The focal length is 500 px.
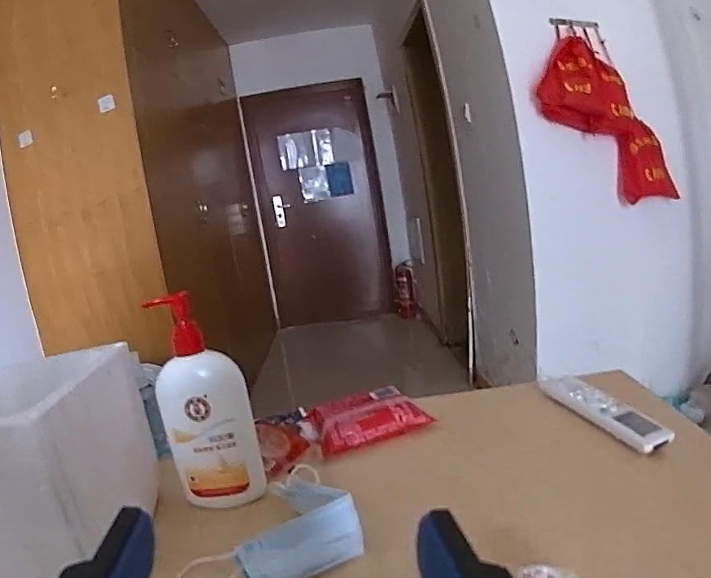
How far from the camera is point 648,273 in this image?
1.651 meters

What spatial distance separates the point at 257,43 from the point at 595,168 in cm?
331.8

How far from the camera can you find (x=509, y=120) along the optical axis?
1.621 m

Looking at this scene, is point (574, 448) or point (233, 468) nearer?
point (233, 468)

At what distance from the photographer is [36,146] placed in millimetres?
1563

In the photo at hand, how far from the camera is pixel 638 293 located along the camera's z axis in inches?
65.44

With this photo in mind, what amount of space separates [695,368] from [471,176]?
128.0 cm

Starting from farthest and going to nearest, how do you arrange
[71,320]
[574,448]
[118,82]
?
[71,320], [118,82], [574,448]

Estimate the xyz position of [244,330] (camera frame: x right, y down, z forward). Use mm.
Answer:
(-661, 240, 2924)

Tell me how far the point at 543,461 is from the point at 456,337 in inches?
111.50

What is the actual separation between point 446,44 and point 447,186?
3.489 feet

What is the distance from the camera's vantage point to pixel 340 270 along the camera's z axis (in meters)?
4.262

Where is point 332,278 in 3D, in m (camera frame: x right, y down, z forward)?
(-0.195, -0.094, 4.268)

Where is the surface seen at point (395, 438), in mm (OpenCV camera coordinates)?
(45, 158, 516)

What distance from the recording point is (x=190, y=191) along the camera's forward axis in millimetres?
2181

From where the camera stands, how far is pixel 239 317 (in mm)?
2813

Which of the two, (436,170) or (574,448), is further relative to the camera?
(436,170)

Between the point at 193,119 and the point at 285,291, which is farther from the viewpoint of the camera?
the point at 285,291

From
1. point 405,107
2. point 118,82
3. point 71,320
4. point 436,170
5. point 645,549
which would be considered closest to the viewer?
point 645,549

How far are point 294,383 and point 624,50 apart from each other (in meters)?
2.436

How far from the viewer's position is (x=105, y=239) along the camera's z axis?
1647 millimetres

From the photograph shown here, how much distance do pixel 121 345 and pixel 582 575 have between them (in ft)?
1.372

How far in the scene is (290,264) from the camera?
4.222 meters
